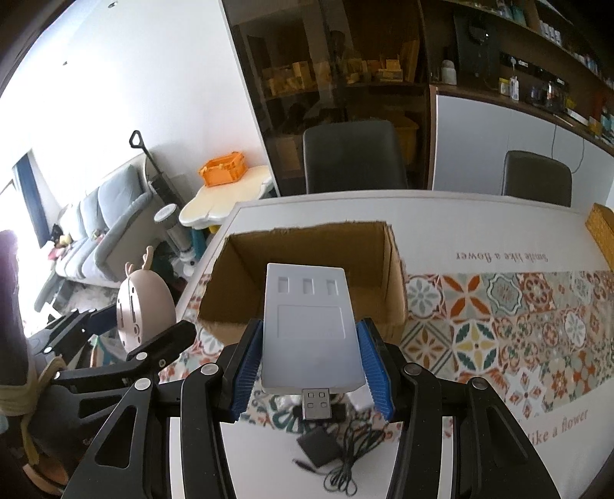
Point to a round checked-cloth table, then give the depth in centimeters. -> not visible
Report the depth value at the patterned runner at x=499, y=319. [centimeters] -> 30.5 cm
Find a pink gadget. Give the pixel, then the depth in centimeters. -> x=144, y=311, 11.7 cm
